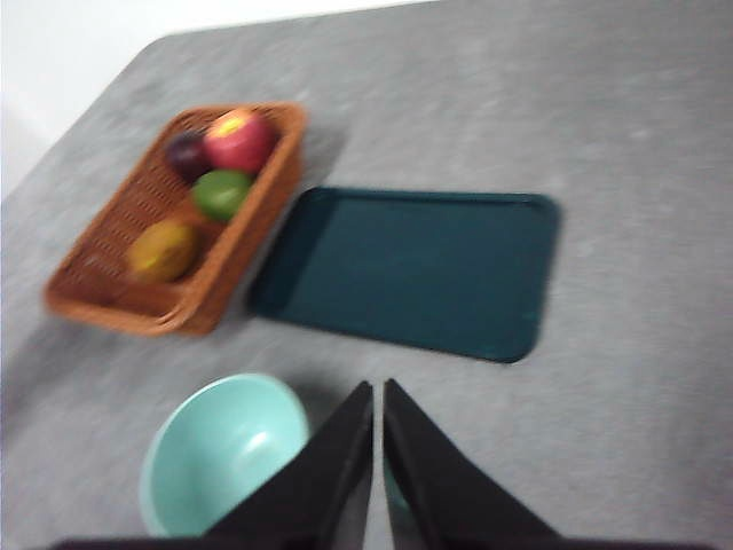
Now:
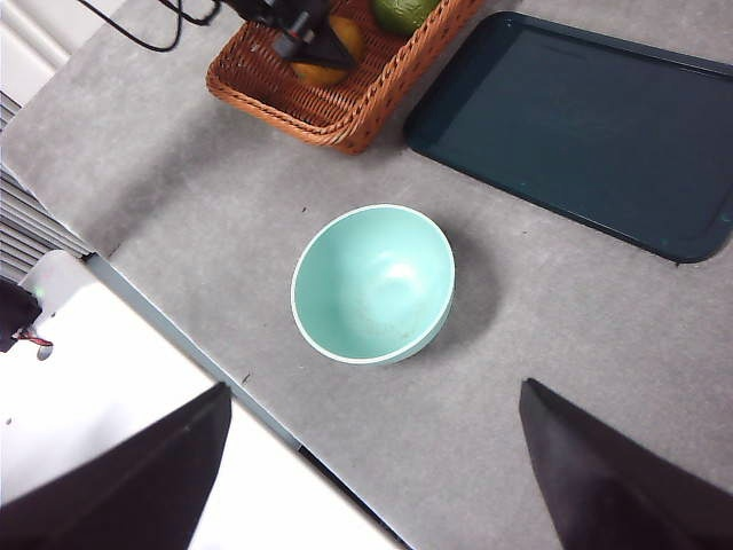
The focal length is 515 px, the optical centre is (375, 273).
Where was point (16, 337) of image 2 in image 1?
out of view
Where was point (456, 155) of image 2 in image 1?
[300, 313]
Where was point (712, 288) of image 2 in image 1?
[539, 378]
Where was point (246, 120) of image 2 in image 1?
[91, 328]
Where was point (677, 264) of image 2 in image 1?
[506, 365]
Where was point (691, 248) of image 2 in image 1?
[511, 348]
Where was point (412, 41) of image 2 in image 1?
[237, 226]
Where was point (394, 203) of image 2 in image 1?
[250, 372]
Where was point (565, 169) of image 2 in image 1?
[394, 304]
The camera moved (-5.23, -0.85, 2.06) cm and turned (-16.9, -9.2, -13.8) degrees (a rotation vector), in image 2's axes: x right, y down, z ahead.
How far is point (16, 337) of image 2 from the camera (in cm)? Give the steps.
In image 1: out of view, so can't triangulate
Estimated depth ~ 50.3 cm
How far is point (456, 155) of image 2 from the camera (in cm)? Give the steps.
In image 1: (300, 313)
Lens distortion: small
Without the rotation = (300, 313) rotated by (16.9, 9.2, 13.8) degrees = (393, 151)
Parallax in x = 393 - 456 = -63 px
Pixels from centre = 393 - 375 = 18 px
Depth = (focal length * move right - pixels from centre * move ahead) / parallax = (515 * (-5.23) - 18 * 2.06) / (-63) = (-2693.45 - 37.08) / (-63) = -2730.53 / (-63) = 43.3 cm
